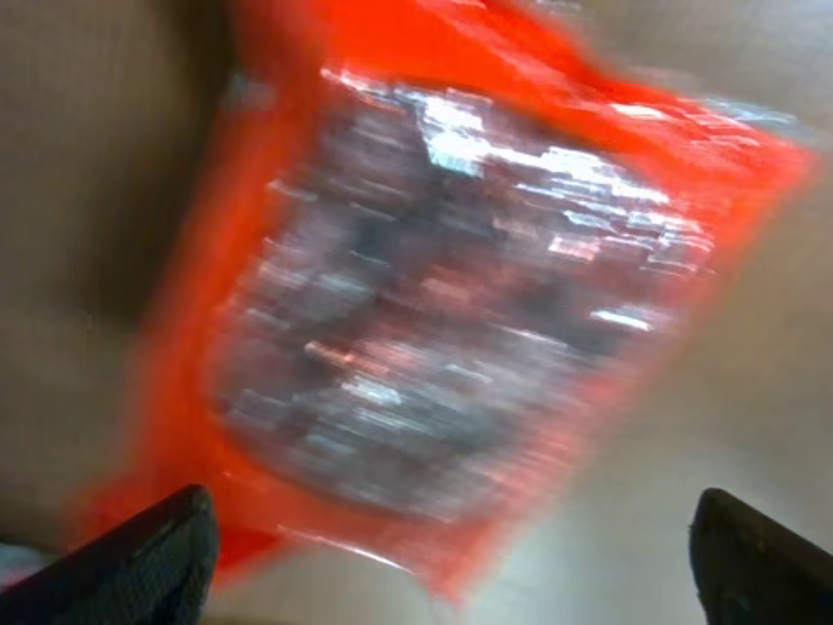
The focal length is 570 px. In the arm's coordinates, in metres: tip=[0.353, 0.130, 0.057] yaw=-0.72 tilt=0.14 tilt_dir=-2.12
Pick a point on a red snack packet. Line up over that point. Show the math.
Red snack packet: pixel (459, 297)
Going straight down, the gripper lands at: (446, 308)
Offset right in the picture ~ 0.003 m
Offset up in the picture ~ 0.003 m
Picture right, in the arm's axes = (cos(yaw), sin(yaw)) = (cos(-0.72), sin(-0.72)) = (0.752, -0.659)
Picture up, in the arm's axes = (-sin(yaw), cos(yaw)) = (0.659, 0.752)
Move = offset right * picture right + offset up * picture up = 0.003 * (0.752, -0.659) + 0.003 * (0.659, 0.752) = (0.004, 0.000) m
Target = tip + move = (0.353, 0.130) + (0.004, 0.000) = (0.357, 0.130) m
Distance to move = sqrt(0.004**2 + 0.000**2) = 0.004 m
Lined up before the move (within 0.02 m)? 0.004 < 0.02, so yes
